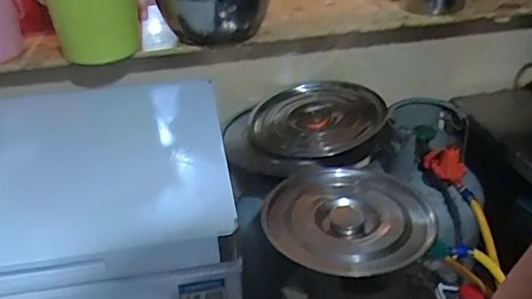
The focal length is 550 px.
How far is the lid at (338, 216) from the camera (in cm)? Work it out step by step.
Opposite edges: (261, 209), (437, 231)
Actual span ≈ 31.4 cm
Apparent span = sqrt((437 - 261)^2 + (231 - 209)^2) = 177 px
Distance from the camera = focal length * actual span / apparent span = 550 * 31.4 / 177 = 97.6 cm
